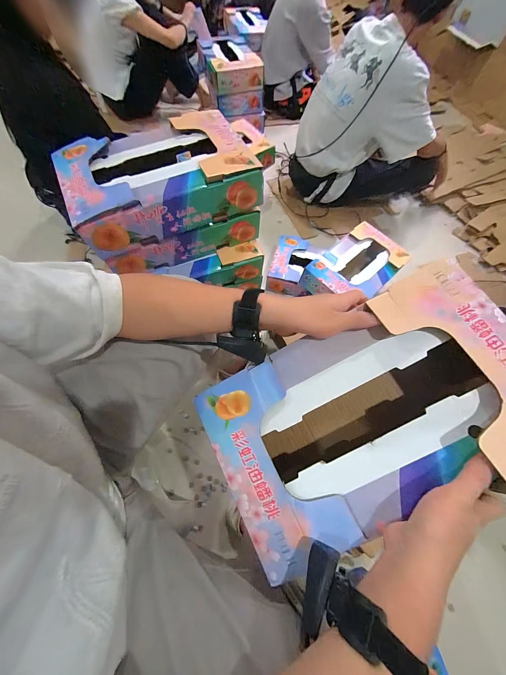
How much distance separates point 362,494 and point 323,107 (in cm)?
150.6

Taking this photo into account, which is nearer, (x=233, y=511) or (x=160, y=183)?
(x=160, y=183)

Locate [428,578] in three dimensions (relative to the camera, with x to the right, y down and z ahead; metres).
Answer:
(0.156, 0.215, 0.217)

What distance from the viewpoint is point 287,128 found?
6.050 ft

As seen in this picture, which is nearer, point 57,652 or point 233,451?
point 57,652

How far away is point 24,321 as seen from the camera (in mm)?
260

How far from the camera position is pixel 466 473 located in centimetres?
25.4

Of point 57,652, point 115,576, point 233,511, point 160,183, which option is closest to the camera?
point 57,652

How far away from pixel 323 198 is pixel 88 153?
114.0 cm

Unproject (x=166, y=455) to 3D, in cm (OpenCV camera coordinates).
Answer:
(-30.1, 41.1, 85.1)

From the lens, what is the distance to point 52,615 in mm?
217

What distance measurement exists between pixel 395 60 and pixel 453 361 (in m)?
1.277

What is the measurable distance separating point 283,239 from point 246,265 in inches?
20.82

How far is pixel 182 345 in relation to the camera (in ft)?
1.339

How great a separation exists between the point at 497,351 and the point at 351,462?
216 millimetres

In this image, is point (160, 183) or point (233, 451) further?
point (160, 183)

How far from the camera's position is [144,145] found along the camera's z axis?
22.59 inches

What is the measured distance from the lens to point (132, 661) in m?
0.271

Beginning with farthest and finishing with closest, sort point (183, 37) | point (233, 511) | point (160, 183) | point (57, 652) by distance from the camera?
point (183, 37), point (233, 511), point (160, 183), point (57, 652)

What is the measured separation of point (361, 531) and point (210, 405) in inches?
9.42

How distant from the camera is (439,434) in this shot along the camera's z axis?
0.292 metres

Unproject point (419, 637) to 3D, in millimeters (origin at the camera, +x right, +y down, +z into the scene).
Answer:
(137, 248, 201)

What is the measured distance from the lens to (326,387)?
33.0cm
